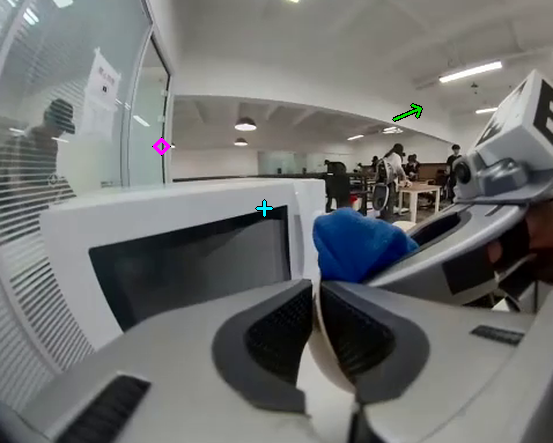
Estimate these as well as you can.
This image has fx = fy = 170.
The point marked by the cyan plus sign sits 26 centimetres from the camera.
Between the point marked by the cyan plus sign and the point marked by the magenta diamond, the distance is 222 centimetres.
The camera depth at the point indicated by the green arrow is 281 centimetres.
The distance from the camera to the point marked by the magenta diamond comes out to 181 centimetres.
